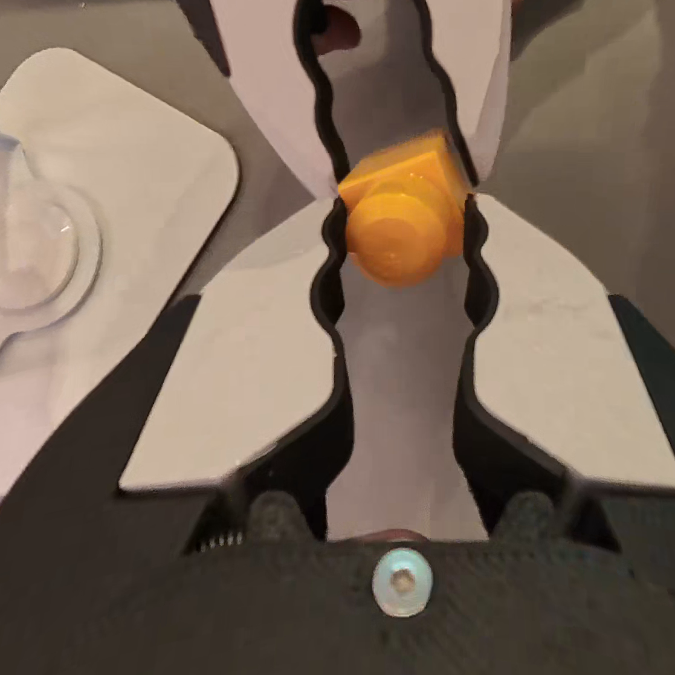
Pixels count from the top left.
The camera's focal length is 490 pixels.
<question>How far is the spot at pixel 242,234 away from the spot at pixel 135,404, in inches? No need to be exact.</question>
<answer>8 inches</answer>
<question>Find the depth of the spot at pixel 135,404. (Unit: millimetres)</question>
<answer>79 millimetres</answer>
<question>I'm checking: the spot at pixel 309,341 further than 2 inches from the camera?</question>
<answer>Yes</answer>
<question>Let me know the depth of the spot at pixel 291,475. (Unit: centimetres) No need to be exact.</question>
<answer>7 centimetres</answer>
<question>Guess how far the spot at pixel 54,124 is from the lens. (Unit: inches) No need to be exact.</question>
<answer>12 inches</answer>
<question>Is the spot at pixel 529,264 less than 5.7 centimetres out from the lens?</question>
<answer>No</answer>
